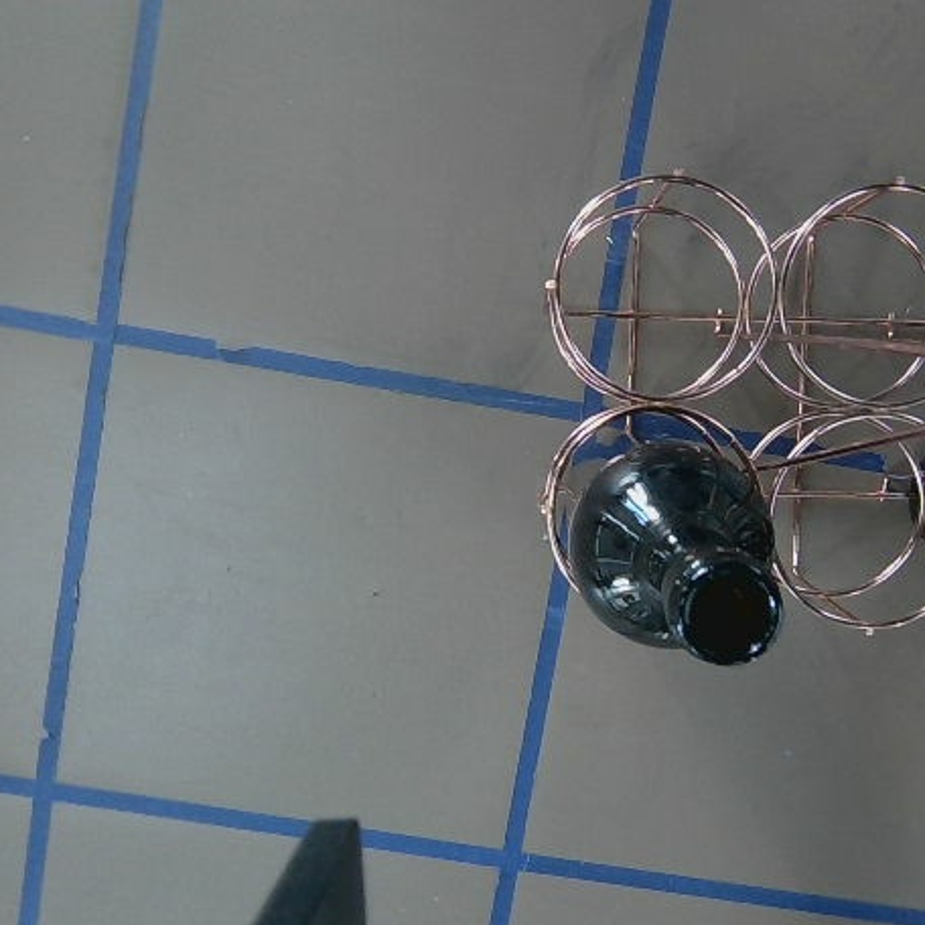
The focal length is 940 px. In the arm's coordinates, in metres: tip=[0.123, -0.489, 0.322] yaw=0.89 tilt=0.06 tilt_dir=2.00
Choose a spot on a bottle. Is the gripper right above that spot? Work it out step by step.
Bottle: at (696, 512)
Where the gripper would land: (581, 577)
Offset right in the image ≈ 0.032 m
Offset up in the image ≈ 0.044 m
Image right, in the arm's axes = (cos(yaw), sin(yaw)) = (cos(0.89), sin(0.89)) = (0.629, 0.777)
Image up, in the arm's axes = (-sin(yaw), cos(yaw)) = (-0.777, 0.629)
Move = offset right · image right + offset up · image up = 0.032 · (0.629, 0.777) + 0.044 · (-0.777, 0.629) = (-0.014, 0.053) m
Target = tip + move = (0.123, -0.489) + (-0.014, 0.053) = (0.109, -0.436) m
Distance to move = √((-0.014)² + 0.053²) = 0.055 m
Lined up (within 0.02 m)? 0.055 ≥ 0.02, so no
